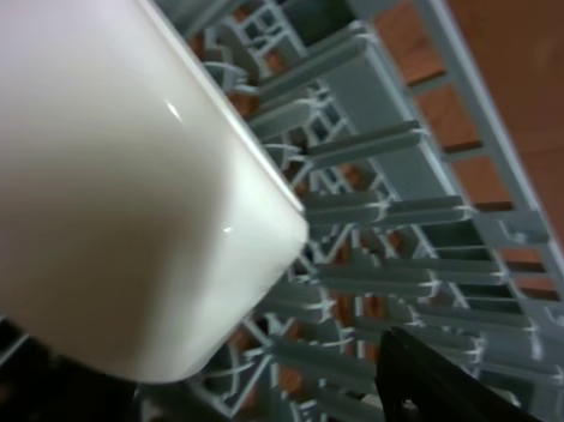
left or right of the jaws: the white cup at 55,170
left
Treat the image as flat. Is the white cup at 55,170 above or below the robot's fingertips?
above
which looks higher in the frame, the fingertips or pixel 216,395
the fingertips
